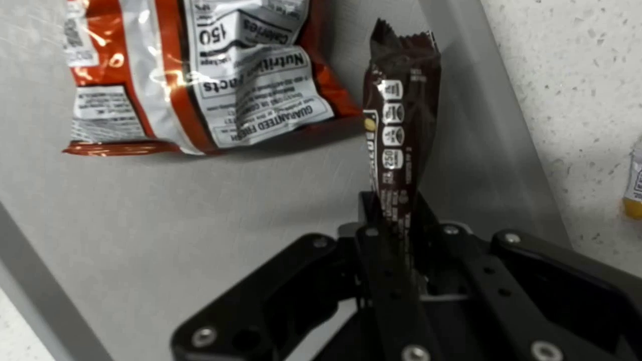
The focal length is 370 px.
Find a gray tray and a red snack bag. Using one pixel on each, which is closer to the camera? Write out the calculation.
Gray tray: pixel (152, 234), depth ≈ 21.9 cm
Red snack bag: pixel (203, 75), depth ≈ 13.5 cm
Comparison: 13.5 < 21.9
Closer to the camera: red snack bag
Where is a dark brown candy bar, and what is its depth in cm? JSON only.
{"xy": [404, 69], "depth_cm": 12.2}
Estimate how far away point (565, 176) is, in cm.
18.8
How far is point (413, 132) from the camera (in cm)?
12.8
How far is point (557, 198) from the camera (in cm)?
19.2
